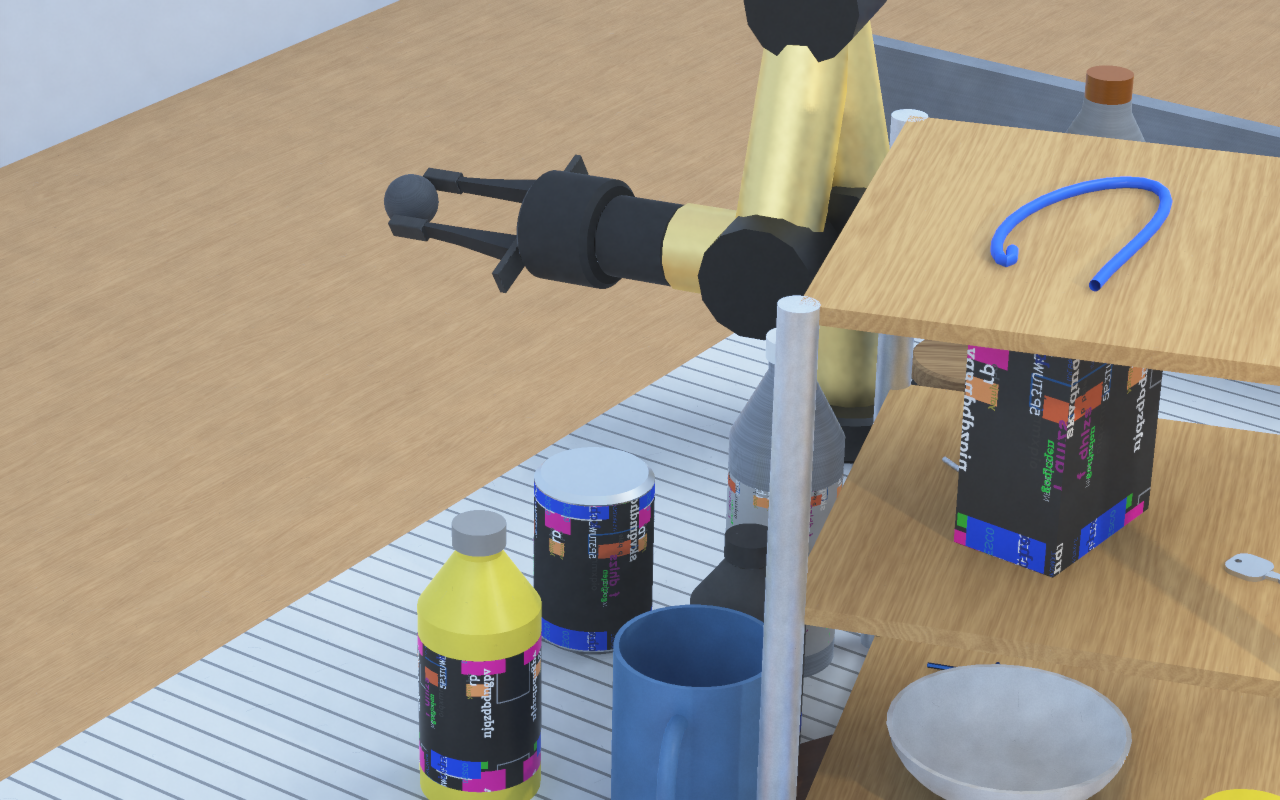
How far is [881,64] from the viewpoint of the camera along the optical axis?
2310 mm

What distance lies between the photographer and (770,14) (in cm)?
195.8

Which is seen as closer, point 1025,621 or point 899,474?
point 1025,621

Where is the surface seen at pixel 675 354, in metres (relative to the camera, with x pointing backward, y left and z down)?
(-3.851, -0.046, -0.059)

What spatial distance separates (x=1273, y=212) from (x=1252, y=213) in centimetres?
1.2

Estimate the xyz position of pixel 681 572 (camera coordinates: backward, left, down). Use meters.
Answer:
(-1.927, -0.027, 0.112)

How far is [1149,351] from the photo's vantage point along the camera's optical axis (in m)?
1.417

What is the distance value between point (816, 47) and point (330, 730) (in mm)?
561

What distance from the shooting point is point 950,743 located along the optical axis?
171.7 centimetres

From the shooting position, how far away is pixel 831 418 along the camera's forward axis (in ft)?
5.775

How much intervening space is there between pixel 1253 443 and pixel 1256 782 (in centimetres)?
19.4

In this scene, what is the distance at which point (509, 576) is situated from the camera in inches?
64.26

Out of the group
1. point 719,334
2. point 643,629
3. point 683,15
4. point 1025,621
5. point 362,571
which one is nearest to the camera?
point 1025,621

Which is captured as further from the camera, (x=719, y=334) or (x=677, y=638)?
(x=719, y=334)

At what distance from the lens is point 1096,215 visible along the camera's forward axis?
5.147 feet

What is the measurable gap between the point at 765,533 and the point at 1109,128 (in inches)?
15.34

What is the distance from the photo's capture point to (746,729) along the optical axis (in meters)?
1.604
